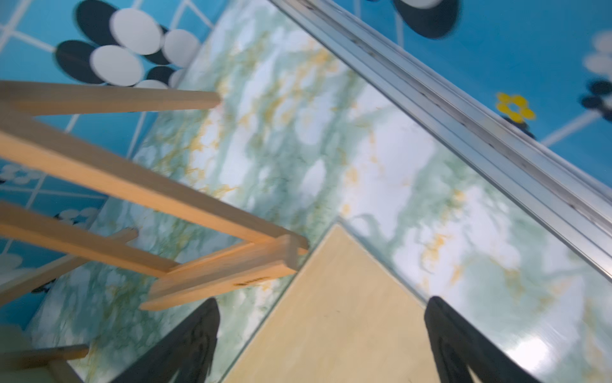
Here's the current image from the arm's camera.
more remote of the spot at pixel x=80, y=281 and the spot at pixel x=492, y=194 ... The spot at pixel x=80, y=281
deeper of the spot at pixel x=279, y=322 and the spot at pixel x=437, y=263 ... The spot at pixel x=279, y=322
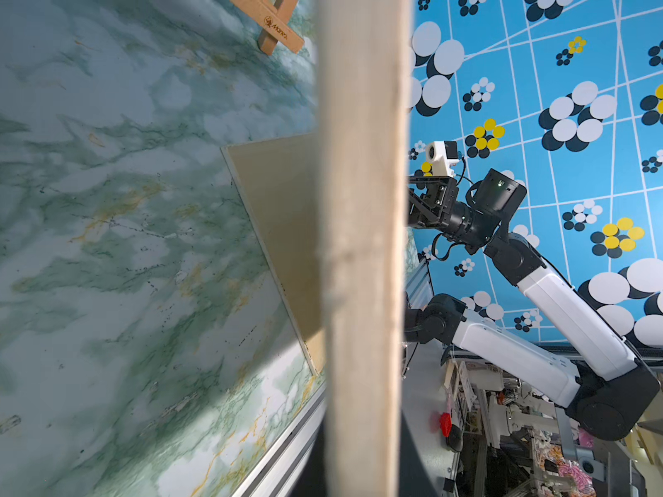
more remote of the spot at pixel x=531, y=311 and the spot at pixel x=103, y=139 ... The spot at pixel x=531, y=311
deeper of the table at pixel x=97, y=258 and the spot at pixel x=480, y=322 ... The spot at pixel x=480, y=322
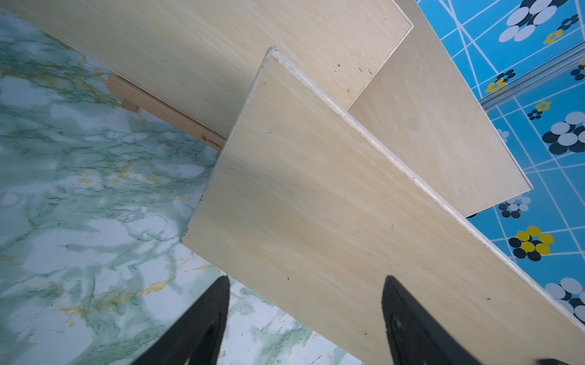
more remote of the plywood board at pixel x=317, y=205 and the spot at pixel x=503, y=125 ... The spot at pixel x=503, y=125
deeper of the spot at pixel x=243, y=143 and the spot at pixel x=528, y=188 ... The spot at pixel x=528, y=188
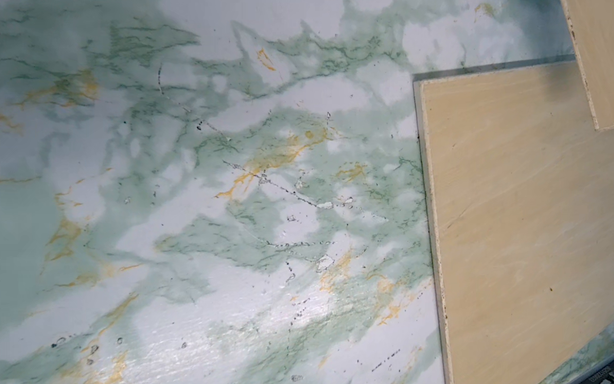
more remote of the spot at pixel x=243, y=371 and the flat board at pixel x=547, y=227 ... The flat board at pixel x=547, y=227
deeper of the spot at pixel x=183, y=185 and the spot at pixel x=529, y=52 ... The spot at pixel x=529, y=52
